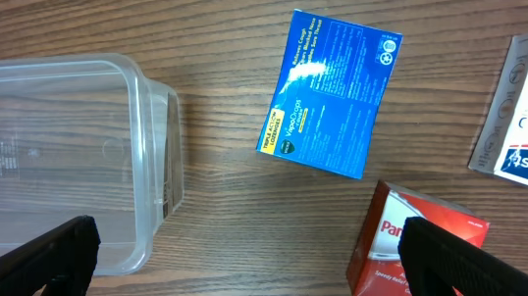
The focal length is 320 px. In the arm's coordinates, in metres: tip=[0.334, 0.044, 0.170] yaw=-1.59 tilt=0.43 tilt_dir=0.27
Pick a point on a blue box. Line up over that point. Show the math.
Blue box: at (340, 52)
Spot straight below the gripper: (271, 154)
Gap right in the picture ≈ 0.051 m
Gap up in the picture ≈ 0.081 m
Picture right, in the arm's axes = (cos(yaw), sin(yaw)) = (cos(-1.59), sin(-1.59)) = (-0.019, -1.000)
Picture up, in the arm's axes = (-sin(yaw), cos(yaw)) = (1.000, -0.019)
Move = gap right * picture right + gap up * picture up = 0.051 * (-0.019, -1.000) + 0.081 * (1.000, -0.019) = (0.080, -0.053) m
Goal = tip + move = (0.334, 0.044) + (0.080, -0.053) = (0.414, -0.009) m
Distance to move = sqrt(0.080^2 + (-0.053)^2) = 0.096 m
Lined up already (within 0.02 m)? 0.096 >= 0.02, so no
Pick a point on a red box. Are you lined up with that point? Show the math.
Red box: at (377, 279)
Spot straight below the gripper: (271, 154)
Gap right in the picture ≈ 0.080 m
Gap up in the picture ≈ -0.085 m
Picture right, in the arm's axes = (cos(yaw), sin(yaw)) = (cos(-1.59), sin(-1.59)) = (-0.019, -1.000)
Picture up, in the arm's axes = (-sin(yaw), cos(yaw)) = (1.000, -0.019)
Move = gap right * picture right + gap up * picture up = 0.080 * (-0.019, -1.000) + (-0.085) * (1.000, -0.019) = (-0.087, -0.078) m
Goal = tip + move = (0.334, 0.044) + (-0.087, -0.078) = (0.247, -0.034) m
Distance to move = sqrt((-0.087)^2 + (-0.078)^2) = 0.117 m
Lined up (within 0.02 m)? 0.117 >= 0.02, so no
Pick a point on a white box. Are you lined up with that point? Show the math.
White box: at (516, 154)
Spot straight below the gripper: (271, 154)
Gap right in the picture ≈ 0.166 m
Gap up in the picture ≈ 0.010 m
Picture right, in the arm's axes = (cos(yaw), sin(yaw)) = (cos(-1.59), sin(-1.59)) = (-0.019, -1.000)
Picture up, in the arm's axes = (-sin(yaw), cos(yaw)) = (1.000, -0.019)
Move = gap right * picture right + gap up * picture up = 0.166 * (-0.019, -1.000) + 0.010 * (1.000, -0.019) = (0.007, -0.166) m
Goal = tip + move = (0.334, 0.044) + (0.007, -0.166) = (0.341, -0.122) m
Distance to move = sqrt(0.007^2 + (-0.166)^2) = 0.166 m
Lined up (within 0.02 m)? 0.166 >= 0.02, so no
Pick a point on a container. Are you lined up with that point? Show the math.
Container: at (58, 150)
Spot straight below the gripper: (271, 154)
Gap right in the picture ≈ -0.203 m
Gap up in the picture ≈ -0.003 m
Picture right, in the arm's axes = (cos(yaw), sin(yaw)) = (cos(-1.59), sin(-1.59)) = (-0.019, -1.000)
Picture up, in the arm's axes = (-sin(yaw), cos(yaw)) = (1.000, -0.019)
Move = gap right * picture right + gap up * picture up = -0.203 * (-0.019, -1.000) + (-0.003) * (1.000, -0.019) = (0.001, 0.203) m
Goal = tip + move = (0.334, 0.044) + (0.001, 0.203) = (0.335, 0.247) m
Distance to move = sqrt(0.001^2 + 0.203^2) = 0.203 m
Lined up (within 0.02 m)? 0.203 >= 0.02, so no
